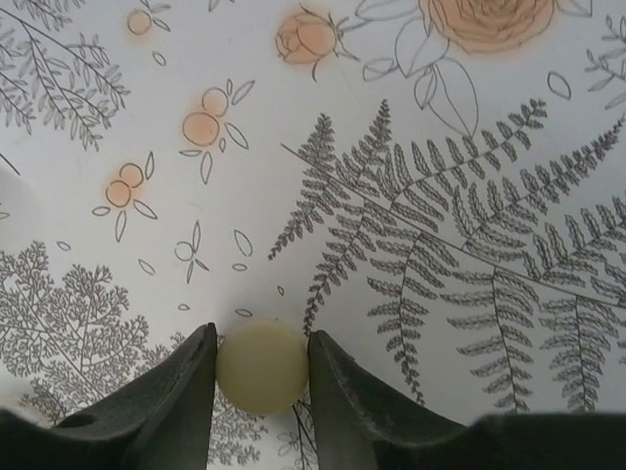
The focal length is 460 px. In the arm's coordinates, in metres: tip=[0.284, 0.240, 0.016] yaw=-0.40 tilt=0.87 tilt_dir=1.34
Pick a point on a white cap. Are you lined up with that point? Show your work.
White cap: at (262, 366)
Spot straight below the gripper: (262, 337)
Gap right in the image ≈ 0.002 m
Gap up in the image ≈ -0.007 m
Image right, in the arm's axes = (cos(yaw), sin(yaw)) = (cos(-0.40), sin(-0.40)) = (0.921, -0.389)
Image up, in the arm's axes = (-sin(yaw), cos(yaw)) = (0.389, 0.921)
Move = gap right * image right + gap up * image up = 0.002 * (0.921, -0.389) + (-0.007) * (0.389, 0.921) = (-0.001, -0.007) m
New position = tip + move = (0.284, 0.240) + (-0.001, -0.007) = (0.283, 0.233) m
Length of the move = sqrt((-0.001)^2 + (-0.007)^2) = 0.007 m
Lined up (within 0.02 m)? 0.007 < 0.02, so yes
